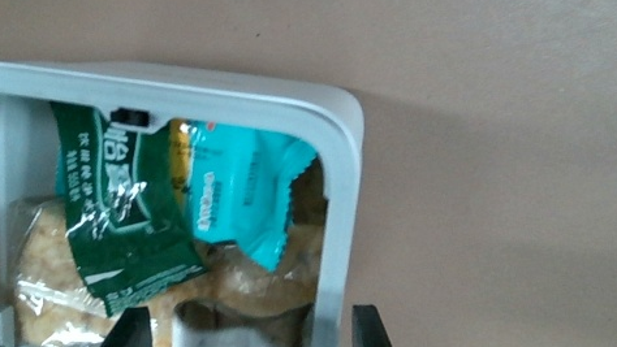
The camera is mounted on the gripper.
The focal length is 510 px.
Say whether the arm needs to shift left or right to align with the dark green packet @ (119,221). Left.
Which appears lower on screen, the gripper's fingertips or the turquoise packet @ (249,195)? The gripper's fingertips are lower in the frame.
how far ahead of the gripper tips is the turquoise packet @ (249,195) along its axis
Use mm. Roughly 8 millimetres.
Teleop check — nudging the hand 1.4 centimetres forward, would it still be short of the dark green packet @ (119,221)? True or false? True.
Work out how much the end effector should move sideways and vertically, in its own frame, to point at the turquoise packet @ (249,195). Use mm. Left: 1 millimetre / up: 42 millimetres.
